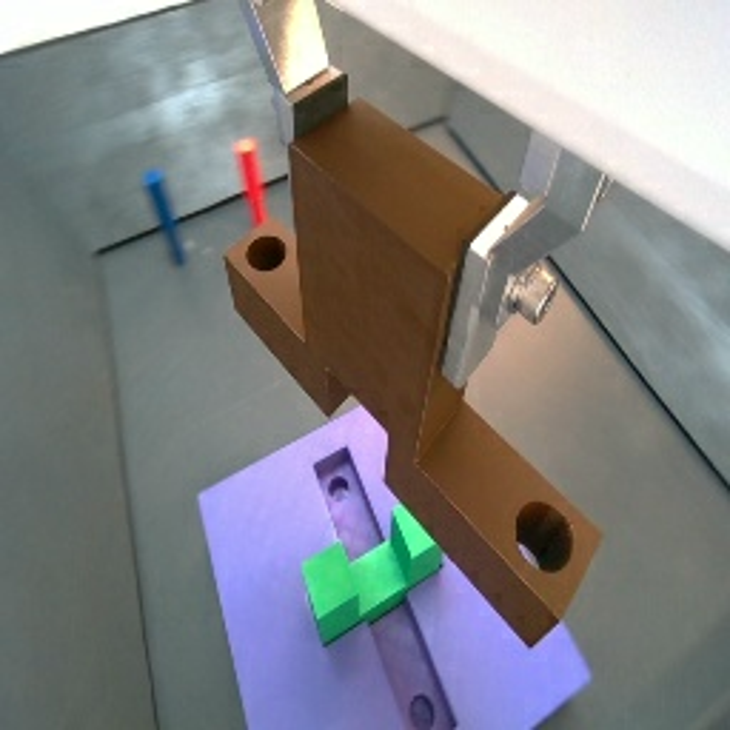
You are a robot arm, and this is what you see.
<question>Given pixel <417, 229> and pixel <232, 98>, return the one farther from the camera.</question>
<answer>pixel <232, 98></answer>
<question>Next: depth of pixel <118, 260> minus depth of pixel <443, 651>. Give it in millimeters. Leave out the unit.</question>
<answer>273</answer>
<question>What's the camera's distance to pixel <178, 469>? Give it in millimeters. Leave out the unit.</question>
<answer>456</answer>
